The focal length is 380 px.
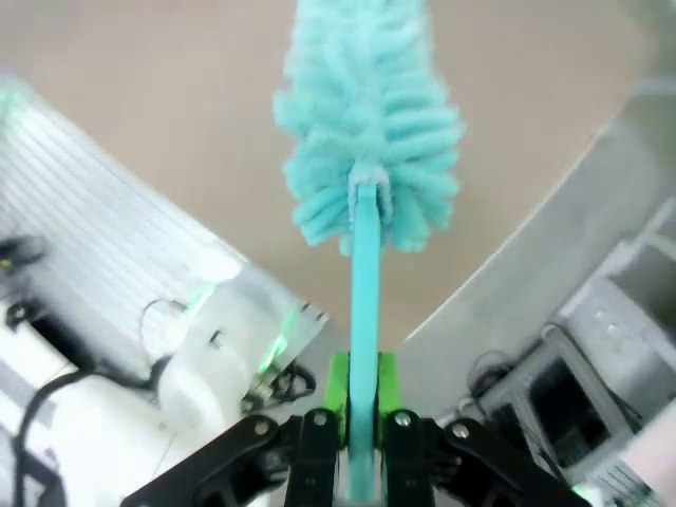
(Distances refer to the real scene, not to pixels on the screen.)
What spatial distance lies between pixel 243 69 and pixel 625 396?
1.424m

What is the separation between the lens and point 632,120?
1.115m

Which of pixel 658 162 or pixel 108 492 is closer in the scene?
pixel 108 492

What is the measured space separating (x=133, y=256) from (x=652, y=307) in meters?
2.126

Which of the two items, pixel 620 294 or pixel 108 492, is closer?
pixel 108 492

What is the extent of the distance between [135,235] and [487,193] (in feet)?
1.873

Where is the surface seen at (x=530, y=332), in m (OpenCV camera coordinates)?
(0.846, 0.306, 1.502)

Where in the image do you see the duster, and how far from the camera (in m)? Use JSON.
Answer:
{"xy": [370, 136], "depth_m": 0.132}

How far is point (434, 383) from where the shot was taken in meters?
1.650

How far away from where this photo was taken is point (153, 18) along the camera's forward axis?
1.160 feet

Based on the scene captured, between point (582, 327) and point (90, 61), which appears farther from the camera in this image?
point (582, 327)

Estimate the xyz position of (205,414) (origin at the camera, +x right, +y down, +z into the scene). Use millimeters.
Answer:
(-148, 171, 386)

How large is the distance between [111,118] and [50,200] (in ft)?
1.151

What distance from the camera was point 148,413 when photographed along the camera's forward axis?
354mm

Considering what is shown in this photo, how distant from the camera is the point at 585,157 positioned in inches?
47.40

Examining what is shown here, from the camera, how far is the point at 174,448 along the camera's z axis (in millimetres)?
326

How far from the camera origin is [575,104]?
14.08 inches

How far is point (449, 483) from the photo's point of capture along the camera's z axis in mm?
94
